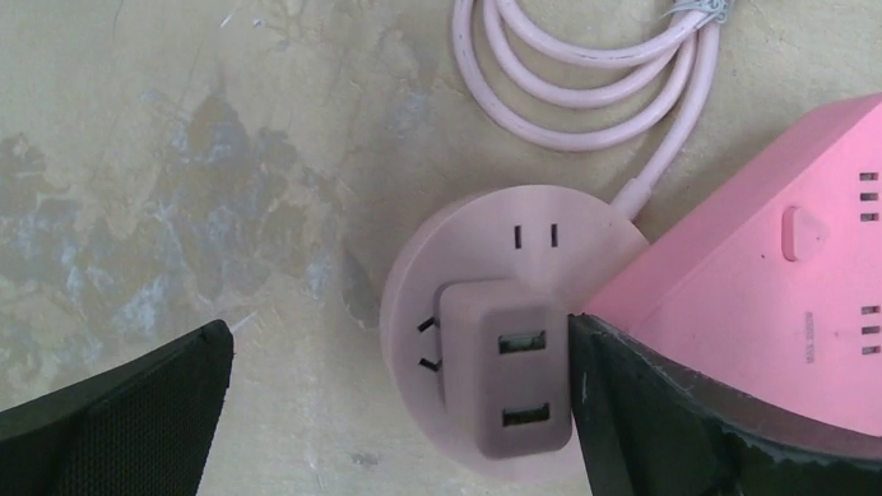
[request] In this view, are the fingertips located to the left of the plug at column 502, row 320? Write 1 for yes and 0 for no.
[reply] 1
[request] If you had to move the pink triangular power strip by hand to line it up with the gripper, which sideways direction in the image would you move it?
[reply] left
